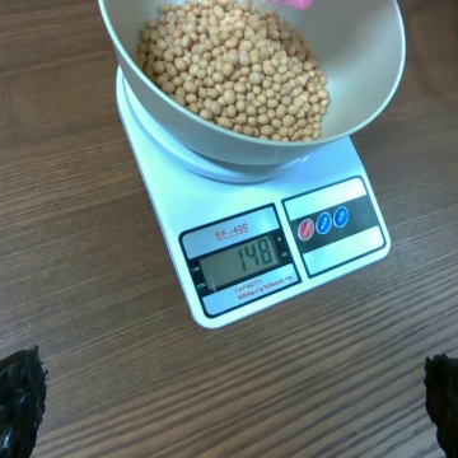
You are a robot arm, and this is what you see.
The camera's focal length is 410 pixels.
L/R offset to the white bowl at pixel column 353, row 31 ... right by 7.0 cm
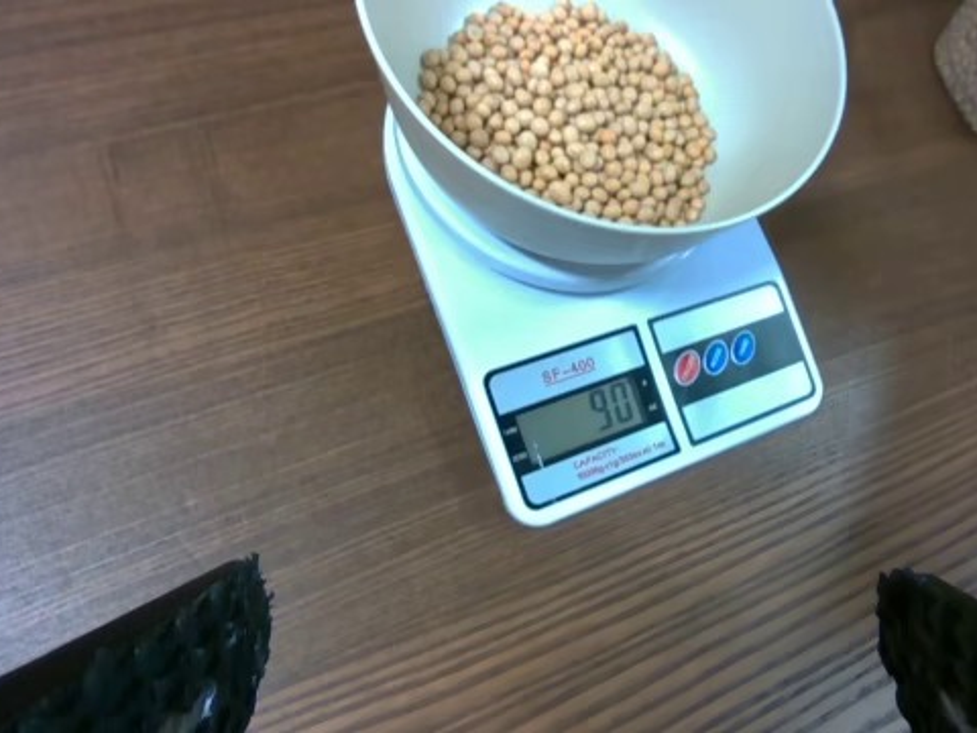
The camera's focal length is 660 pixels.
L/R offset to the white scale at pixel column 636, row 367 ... right by 1.9 cm
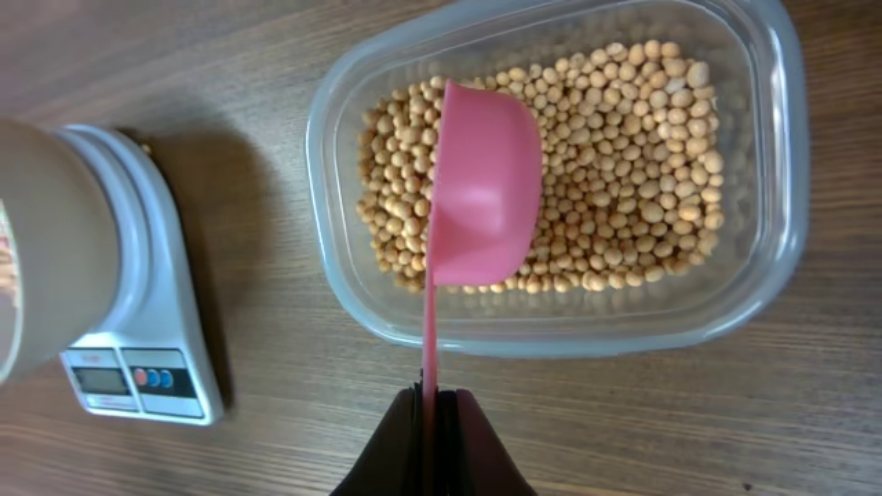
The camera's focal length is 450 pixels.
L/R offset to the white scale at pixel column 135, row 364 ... left by 22.1 cm
